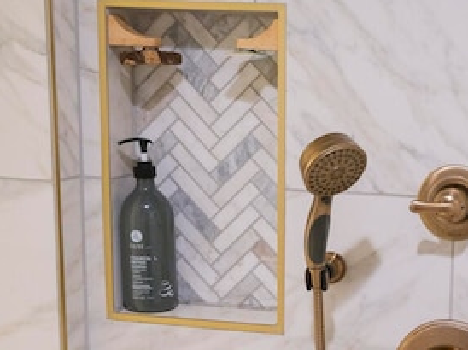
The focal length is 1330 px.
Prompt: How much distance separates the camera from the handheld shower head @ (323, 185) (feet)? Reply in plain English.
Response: The handheld shower head @ (323, 185) sits about 6.1 feet away.

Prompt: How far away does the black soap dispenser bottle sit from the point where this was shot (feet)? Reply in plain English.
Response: 6.9 feet from the camera.

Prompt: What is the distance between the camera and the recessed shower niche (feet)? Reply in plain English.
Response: The camera is 7.1 feet from the recessed shower niche.

